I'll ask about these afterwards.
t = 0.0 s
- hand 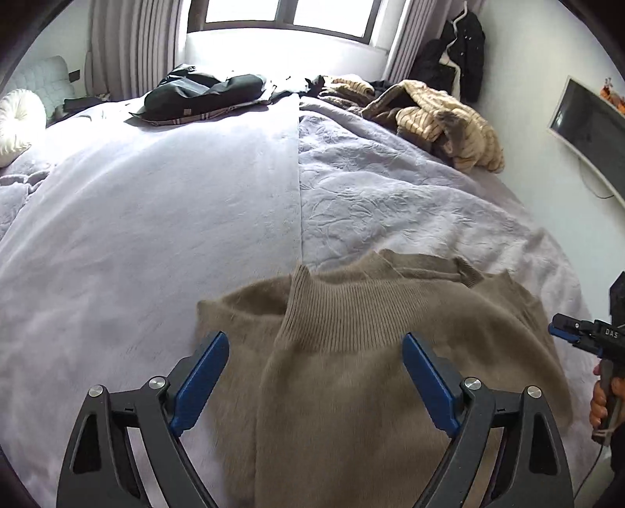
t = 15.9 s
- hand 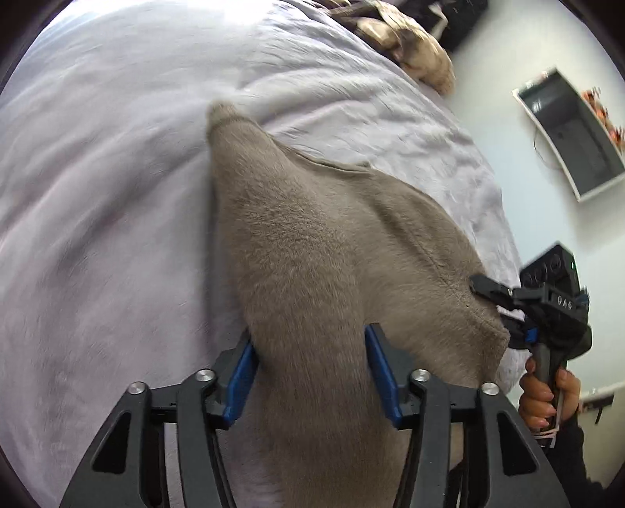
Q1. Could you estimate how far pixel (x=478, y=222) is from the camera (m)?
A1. 0.373 m.

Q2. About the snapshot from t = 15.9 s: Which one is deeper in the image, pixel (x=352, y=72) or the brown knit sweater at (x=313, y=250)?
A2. Pixel (x=352, y=72).

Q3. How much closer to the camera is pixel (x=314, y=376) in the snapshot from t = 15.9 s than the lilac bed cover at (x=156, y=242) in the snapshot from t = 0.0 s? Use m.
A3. 0.120 m.

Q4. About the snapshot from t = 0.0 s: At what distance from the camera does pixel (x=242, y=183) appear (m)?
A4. 0.307 m.

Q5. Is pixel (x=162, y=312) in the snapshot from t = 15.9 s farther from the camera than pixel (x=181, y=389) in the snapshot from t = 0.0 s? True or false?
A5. True.

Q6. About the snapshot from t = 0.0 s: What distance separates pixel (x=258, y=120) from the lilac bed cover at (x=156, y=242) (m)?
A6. 0.391 m.

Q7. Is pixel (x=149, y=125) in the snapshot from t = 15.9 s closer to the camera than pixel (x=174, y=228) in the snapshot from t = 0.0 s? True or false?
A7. True.

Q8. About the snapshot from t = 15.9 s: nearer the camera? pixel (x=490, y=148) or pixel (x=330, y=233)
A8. Pixel (x=330, y=233).

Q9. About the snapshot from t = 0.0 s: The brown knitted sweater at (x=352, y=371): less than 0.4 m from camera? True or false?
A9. True.

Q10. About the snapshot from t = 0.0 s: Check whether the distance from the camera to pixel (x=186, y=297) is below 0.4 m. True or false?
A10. True.

